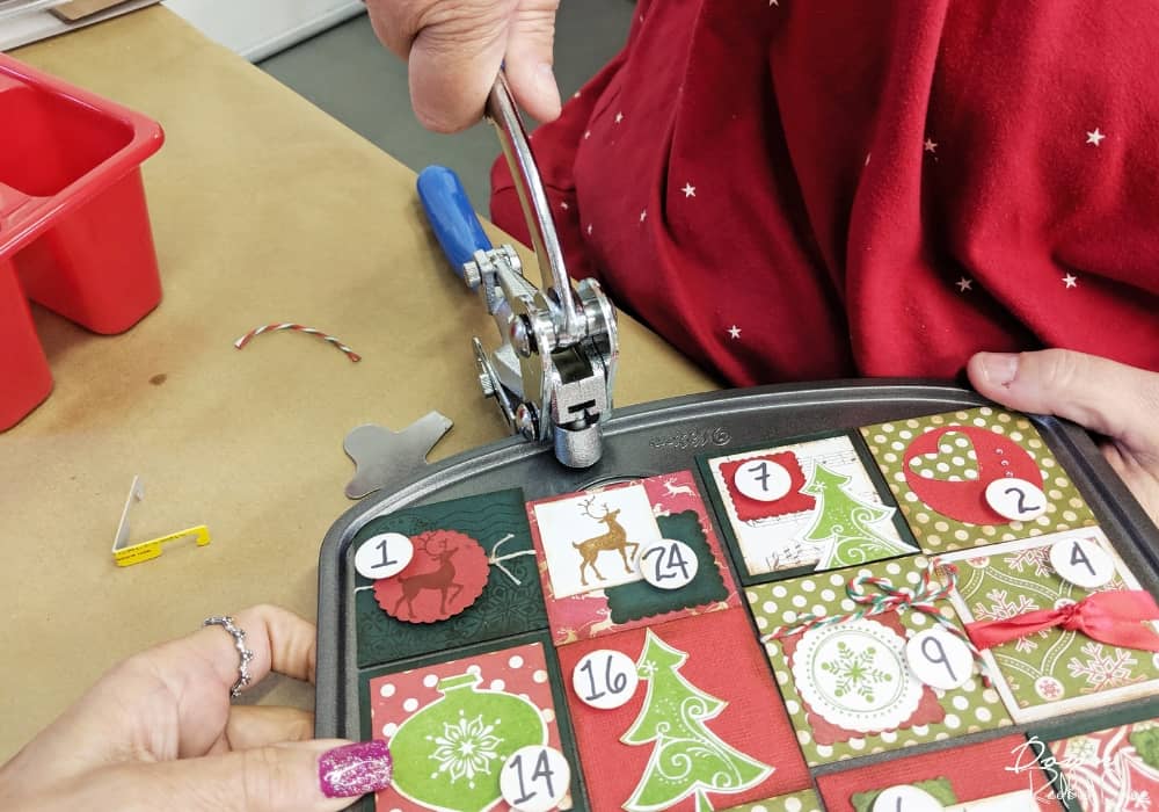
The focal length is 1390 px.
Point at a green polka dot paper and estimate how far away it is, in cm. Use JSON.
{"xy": [884, 658], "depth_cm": 36.4}
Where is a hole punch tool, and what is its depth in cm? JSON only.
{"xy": [530, 317], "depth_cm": 37.9}
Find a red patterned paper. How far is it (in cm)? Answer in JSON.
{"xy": [595, 601], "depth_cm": 37.9}
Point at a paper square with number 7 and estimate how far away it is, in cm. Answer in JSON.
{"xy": [807, 507], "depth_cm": 39.5}
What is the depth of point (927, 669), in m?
0.360
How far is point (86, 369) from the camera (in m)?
0.475
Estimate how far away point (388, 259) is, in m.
0.516
